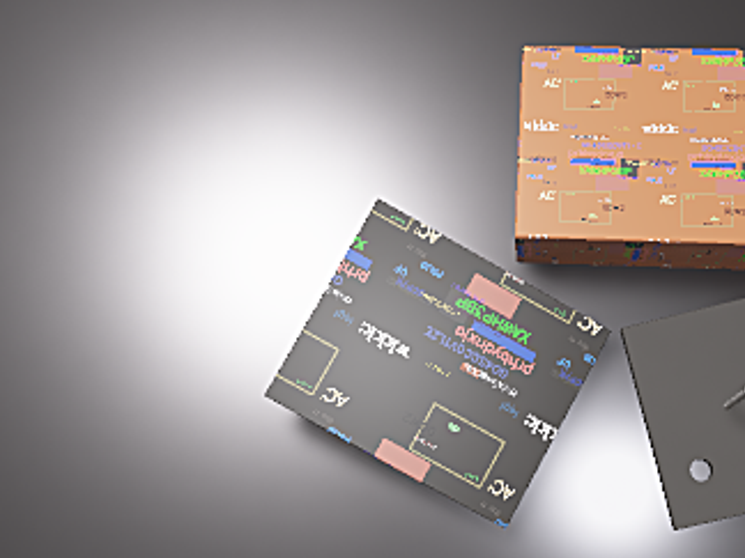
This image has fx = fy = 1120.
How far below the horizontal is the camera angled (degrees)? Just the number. 74
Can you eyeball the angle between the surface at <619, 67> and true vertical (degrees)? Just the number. 90
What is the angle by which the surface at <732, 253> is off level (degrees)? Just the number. 89
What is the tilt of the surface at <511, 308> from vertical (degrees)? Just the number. 78
